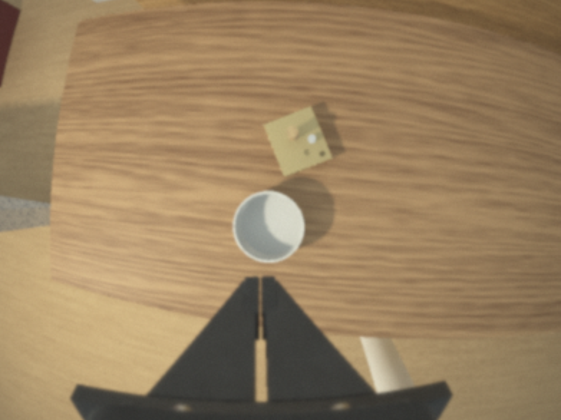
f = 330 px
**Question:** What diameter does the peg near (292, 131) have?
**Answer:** approx. 1.5 cm

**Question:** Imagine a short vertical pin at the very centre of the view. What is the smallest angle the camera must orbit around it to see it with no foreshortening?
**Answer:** approx. 84 deg

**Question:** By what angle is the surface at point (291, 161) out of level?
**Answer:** approx. 0 deg

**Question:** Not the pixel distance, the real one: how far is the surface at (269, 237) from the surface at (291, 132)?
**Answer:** approx. 15.1 cm

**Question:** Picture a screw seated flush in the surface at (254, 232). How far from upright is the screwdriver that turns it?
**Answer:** approx. 0 deg

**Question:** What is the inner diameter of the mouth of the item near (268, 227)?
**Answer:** approx. 8.9 cm

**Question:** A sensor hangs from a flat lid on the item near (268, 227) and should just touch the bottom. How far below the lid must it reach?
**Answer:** approx. 3.5 cm

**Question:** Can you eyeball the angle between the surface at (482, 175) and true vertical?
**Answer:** approx. 90 deg

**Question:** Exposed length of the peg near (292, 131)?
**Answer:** approx. 3.0 cm

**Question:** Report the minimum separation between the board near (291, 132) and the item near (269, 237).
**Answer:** approx. 2.3 cm

